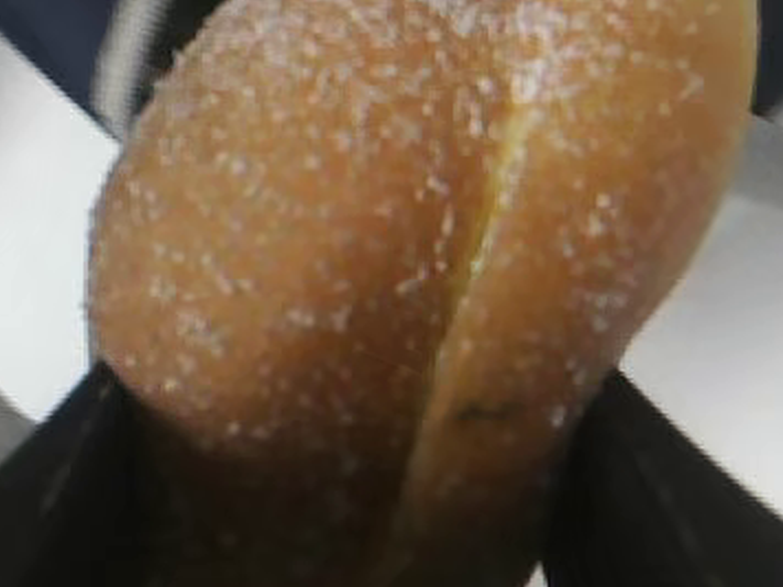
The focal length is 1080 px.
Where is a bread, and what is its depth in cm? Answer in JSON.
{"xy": [418, 223], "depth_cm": 9.6}
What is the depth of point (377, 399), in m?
0.099
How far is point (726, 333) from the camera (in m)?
0.347
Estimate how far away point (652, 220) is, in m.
0.100
